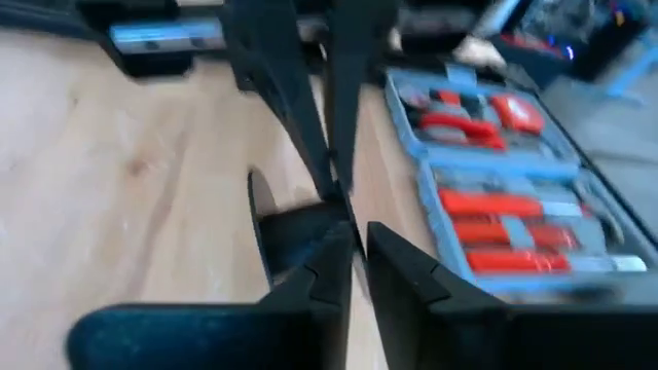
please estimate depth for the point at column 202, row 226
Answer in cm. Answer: about 23.1 cm
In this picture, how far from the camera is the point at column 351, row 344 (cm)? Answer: about 20.4 cm
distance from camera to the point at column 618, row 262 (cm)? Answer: about 27.5 cm
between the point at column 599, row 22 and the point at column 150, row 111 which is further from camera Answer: the point at column 599, row 22
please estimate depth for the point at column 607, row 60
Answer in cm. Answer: about 261.4 cm
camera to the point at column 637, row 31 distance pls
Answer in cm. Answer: about 243.3 cm
